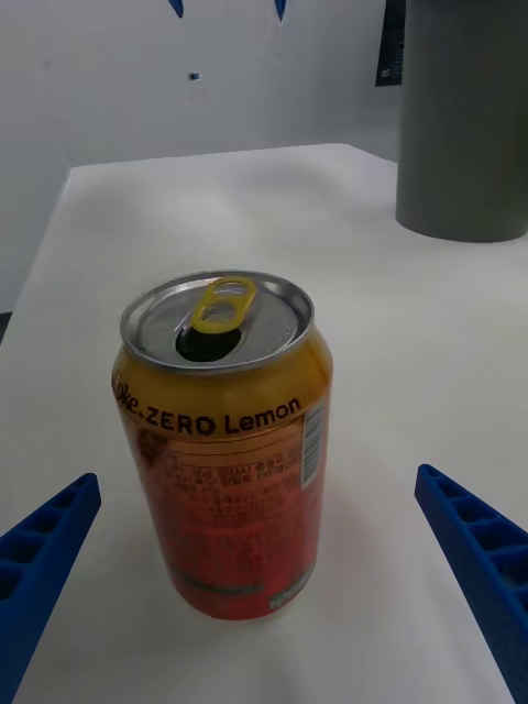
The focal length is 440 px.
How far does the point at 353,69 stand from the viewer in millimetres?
1569

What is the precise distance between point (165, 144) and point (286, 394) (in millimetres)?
1723

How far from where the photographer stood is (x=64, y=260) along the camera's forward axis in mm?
480

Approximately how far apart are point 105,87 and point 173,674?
5.677 ft

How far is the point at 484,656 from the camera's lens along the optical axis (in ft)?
0.507

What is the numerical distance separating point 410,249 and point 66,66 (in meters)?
1.462

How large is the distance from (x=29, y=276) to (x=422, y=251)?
0.424 metres

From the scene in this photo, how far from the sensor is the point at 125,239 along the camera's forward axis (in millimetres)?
530

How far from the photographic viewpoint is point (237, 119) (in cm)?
159.5

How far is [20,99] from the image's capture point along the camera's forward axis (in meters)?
1.416

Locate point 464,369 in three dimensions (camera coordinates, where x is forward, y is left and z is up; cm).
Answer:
(30.1, -14.4, -0.9)

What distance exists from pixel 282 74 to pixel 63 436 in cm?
167.6

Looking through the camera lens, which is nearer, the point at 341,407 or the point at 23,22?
the point at 341,407

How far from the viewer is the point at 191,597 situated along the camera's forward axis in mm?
164

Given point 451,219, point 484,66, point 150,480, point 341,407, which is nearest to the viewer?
point 150,480

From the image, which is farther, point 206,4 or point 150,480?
point 206,4

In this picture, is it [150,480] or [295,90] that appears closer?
[150,480]

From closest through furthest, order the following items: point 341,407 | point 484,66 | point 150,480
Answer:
point 150,480 → point 341,407 → point 484,66

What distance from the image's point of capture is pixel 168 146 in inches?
63.10

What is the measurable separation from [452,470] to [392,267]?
27.0 centimetres

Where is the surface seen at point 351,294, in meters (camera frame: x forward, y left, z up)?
(0.399, -0.085, 0.056)

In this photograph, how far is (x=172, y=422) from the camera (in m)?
0.106

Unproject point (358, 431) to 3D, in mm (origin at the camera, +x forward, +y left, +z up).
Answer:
(251, -57, -44)
